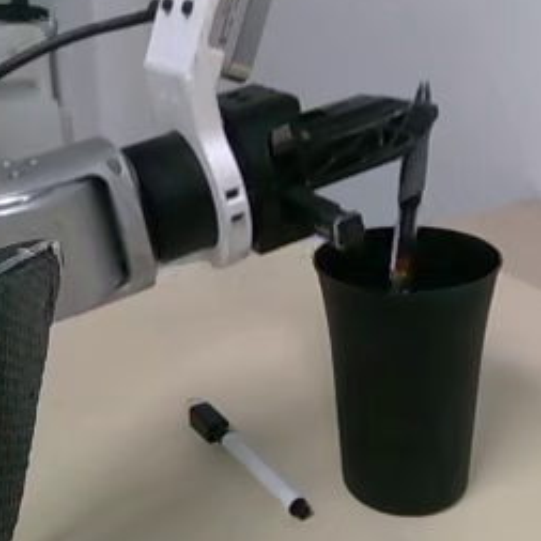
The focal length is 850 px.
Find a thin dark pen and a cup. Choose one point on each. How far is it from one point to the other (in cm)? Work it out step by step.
Thin dark pen: at (409, 189), depth ≈ 38.2 cm
Cup: at (407, 377), depth ≈ 35.5 cm
Offset across the image ≈ 8.0 cm
Depth offset = 38.2 − 35.5 = 2.7 cm
Total distance = √(offset across the image² + depth offset²) = √(8.0² + 2.7²) = 8.4 cm
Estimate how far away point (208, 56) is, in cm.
30.7
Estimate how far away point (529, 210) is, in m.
0.810
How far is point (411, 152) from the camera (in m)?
0.376
